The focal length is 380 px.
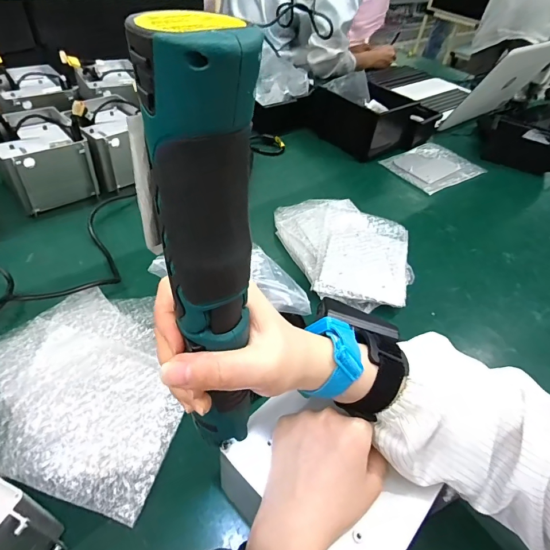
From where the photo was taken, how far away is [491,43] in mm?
2068

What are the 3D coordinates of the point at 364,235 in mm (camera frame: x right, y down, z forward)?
(153, -67, 644)

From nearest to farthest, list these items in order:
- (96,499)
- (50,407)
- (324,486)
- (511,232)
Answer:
(324,486) < (96,499) < (50,407) < (511,232)

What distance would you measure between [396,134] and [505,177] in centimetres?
27.8

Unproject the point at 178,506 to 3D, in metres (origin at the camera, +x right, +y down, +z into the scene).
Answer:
(-0.092, 0.221, 0.358)

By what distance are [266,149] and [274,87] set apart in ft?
0.576

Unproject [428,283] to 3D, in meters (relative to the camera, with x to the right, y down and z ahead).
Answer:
(0.252, 0.014, 0.615)

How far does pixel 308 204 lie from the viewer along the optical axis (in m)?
0.718

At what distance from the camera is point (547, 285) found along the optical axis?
0.648 metres

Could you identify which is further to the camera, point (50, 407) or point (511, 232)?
point (511, 232)

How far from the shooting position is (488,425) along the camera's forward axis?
11.16 inches

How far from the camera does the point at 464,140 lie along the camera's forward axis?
1028 mm

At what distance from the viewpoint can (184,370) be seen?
7.07 inches

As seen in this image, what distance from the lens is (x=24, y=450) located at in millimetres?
362

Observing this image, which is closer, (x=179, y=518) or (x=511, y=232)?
(x=179, y=518)

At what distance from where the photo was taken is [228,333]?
186 mm

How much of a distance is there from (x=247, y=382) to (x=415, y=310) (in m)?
0.450

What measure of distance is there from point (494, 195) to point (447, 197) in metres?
0.118

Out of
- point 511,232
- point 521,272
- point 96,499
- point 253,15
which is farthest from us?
point 253,15

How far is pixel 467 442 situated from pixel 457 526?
0.161 m

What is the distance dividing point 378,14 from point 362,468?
234.9 centimetres

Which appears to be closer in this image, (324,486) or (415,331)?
(324,486)

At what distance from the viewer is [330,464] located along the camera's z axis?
0.257m
